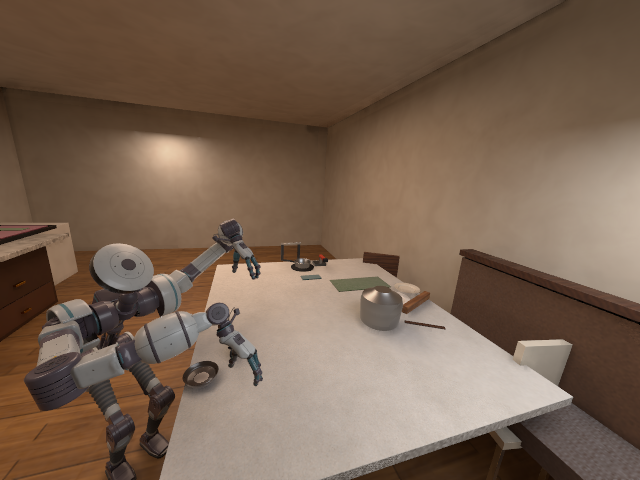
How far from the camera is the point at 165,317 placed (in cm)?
82.9

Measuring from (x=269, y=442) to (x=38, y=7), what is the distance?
3.565 meters

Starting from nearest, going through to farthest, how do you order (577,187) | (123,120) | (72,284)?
1. (577,187)
2. (72,284)
3. (123,120)

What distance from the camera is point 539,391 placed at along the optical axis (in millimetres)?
1254

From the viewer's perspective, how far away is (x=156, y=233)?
5524 millimetres

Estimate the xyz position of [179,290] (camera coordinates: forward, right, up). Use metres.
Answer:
(1.380, -0.791, -0.284)

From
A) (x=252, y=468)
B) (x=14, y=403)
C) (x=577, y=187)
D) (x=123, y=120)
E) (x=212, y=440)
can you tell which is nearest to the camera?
(x=252, y=468)

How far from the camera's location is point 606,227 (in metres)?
1.446

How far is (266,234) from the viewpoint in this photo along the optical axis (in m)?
6.264

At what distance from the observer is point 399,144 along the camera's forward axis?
3.322 m

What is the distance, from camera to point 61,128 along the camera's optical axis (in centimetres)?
461.7

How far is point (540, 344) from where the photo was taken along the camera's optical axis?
4.673 ft

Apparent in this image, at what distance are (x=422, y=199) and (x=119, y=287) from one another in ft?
9.439

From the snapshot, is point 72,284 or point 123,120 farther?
point 123,120

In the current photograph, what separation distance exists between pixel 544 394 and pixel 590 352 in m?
0.425

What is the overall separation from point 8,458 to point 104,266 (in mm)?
1652

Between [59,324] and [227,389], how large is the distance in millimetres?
734

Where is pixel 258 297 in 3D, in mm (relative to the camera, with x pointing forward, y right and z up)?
(2044, -513, -479)

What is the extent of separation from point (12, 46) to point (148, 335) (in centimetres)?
424.1

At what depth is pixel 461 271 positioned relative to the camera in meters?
2.167

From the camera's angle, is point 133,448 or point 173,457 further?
point 133,448

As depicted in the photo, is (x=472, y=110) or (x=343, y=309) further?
(x=472, y=110)

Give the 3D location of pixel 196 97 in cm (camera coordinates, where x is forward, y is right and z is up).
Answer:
(420.4, -211.8, 244.3)
